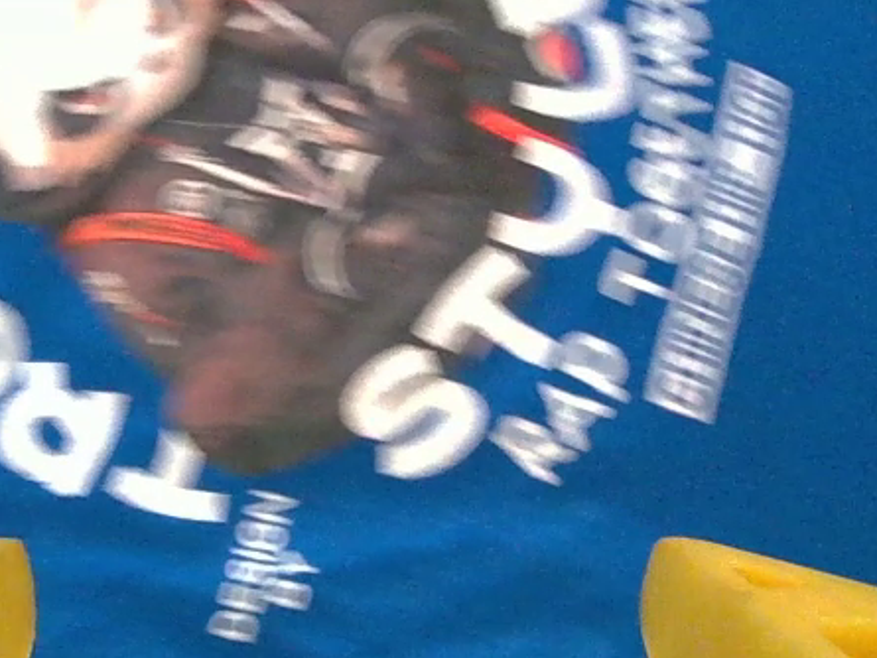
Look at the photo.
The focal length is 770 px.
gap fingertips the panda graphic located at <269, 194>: 13.1 cm
